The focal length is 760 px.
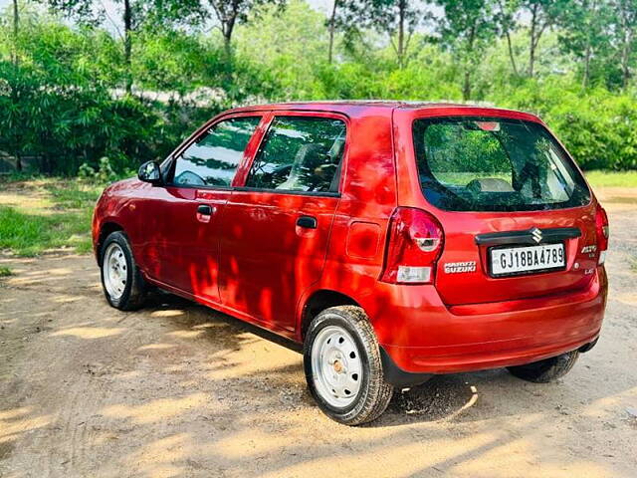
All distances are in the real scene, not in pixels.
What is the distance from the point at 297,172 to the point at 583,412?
215 centimetres

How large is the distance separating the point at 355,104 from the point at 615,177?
17.4 metres

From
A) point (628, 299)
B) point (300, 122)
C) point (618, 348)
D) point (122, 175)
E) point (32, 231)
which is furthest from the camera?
point (122, 175)

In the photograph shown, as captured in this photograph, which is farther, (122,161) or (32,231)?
(122,161)

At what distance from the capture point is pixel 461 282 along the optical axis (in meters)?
3.73

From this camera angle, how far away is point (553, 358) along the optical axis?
468cm

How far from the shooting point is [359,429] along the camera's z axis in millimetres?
4039

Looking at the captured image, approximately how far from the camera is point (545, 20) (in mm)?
30750

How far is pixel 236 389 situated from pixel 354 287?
1.16m

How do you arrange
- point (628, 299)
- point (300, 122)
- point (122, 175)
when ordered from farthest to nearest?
point (122, 175)
point (628, 299)
point (300, 122)

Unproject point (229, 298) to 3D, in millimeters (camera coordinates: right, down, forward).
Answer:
(-573, 381, 4914)

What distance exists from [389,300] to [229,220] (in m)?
1.50

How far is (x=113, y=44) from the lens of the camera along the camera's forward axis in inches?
585

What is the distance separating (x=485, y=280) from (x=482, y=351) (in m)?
0.35

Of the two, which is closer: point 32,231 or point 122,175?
point 32,231

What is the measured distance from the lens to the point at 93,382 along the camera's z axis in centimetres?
457

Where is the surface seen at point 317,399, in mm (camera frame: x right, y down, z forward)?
(-8, 893, 4242)

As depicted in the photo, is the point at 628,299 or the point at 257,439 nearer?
the point at 257,439

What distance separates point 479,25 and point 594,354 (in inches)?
894

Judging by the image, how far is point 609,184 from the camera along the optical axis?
18.8m

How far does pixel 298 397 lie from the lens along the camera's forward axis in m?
4.45

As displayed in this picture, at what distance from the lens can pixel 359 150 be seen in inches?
160

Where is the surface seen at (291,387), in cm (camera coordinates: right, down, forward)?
(-17, 90, 460)
